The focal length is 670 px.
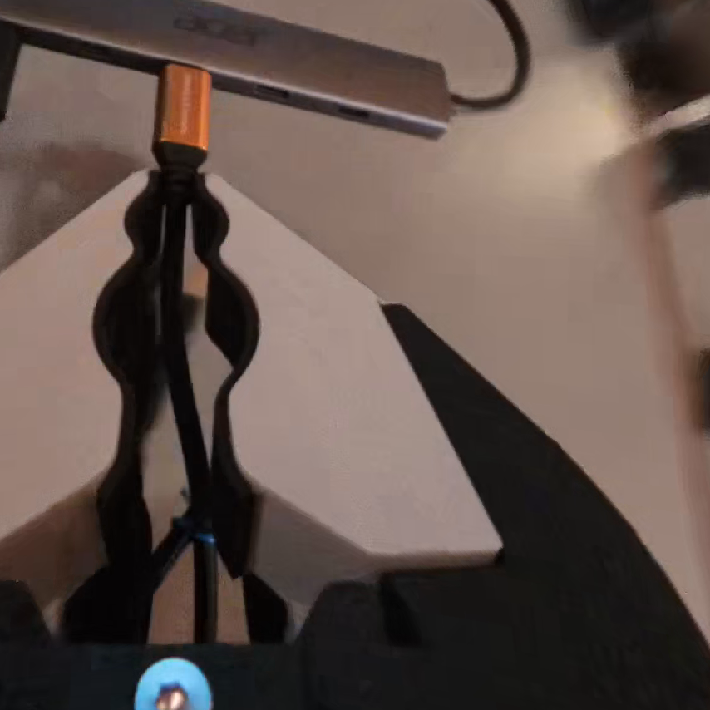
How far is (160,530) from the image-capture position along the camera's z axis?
21.1cm

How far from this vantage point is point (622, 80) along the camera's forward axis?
491 mm

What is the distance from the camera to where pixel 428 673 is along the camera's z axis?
2.37 inches

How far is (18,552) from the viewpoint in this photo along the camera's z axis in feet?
0.21

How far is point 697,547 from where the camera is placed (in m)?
0.49

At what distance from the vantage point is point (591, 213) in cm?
43.9

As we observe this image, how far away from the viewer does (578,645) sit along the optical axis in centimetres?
6.9

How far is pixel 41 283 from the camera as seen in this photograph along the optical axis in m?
0.09
